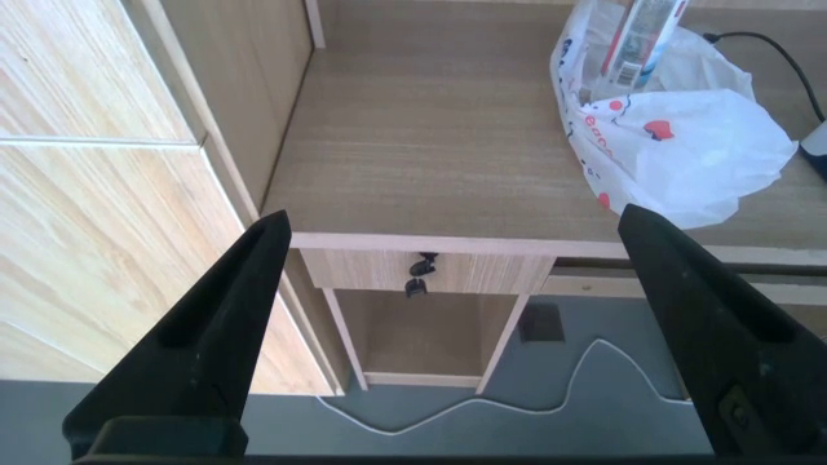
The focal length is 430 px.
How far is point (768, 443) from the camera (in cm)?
7.5
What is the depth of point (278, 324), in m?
0.628
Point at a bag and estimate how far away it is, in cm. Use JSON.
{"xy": [681, 147], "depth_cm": 36.8}
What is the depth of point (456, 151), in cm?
49.3
